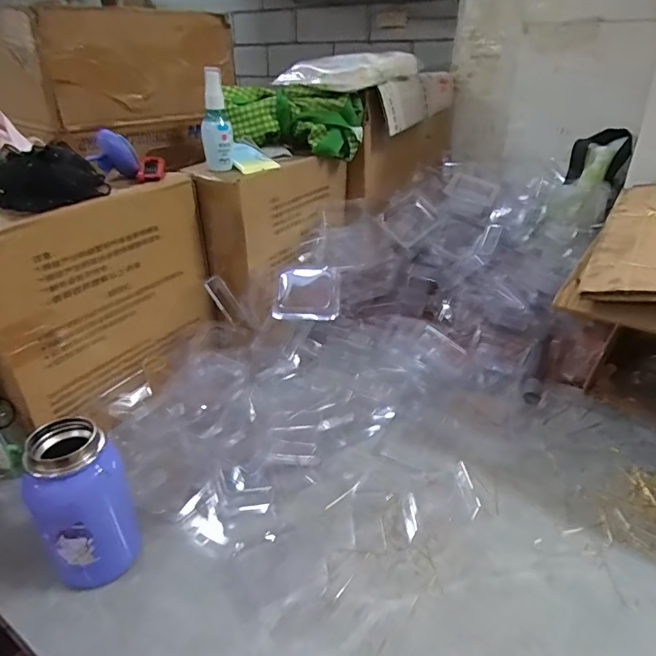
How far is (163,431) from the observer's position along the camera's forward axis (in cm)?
56.7

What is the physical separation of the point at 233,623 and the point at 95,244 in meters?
0.40

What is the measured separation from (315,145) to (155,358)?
391 mm

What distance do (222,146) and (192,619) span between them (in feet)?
1.75

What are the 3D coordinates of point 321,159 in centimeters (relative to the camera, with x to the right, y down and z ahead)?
(-1.0, -26.3, 74.8)

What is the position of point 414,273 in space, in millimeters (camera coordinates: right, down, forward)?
(140, -88, 775)

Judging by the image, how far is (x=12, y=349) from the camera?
0.48 m

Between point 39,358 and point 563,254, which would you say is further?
point 563,254

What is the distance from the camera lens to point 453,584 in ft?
1.38

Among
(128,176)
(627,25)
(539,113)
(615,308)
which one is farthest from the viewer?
(539,113)

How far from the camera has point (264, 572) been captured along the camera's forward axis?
17.21 inches

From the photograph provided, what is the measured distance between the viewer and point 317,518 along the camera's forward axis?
0.48 m

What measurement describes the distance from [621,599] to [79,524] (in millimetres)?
457

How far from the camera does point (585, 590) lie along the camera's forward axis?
16.40 inches

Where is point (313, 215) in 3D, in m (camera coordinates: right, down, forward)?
(-0.023, -0.180, 0.768)

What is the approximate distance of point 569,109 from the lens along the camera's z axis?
2.978 feet

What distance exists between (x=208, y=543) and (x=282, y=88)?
0.62 m

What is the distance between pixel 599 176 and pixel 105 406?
2.809 feet

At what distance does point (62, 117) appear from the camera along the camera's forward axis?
27.02 inches

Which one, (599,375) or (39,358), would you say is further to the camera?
(599,375)

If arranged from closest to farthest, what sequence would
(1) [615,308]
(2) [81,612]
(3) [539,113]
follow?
1. (2) [81,612]
2. (1) [615,308]
3. (3) [539,113]

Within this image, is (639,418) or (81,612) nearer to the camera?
(81,612)

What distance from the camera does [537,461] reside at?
1.796ft
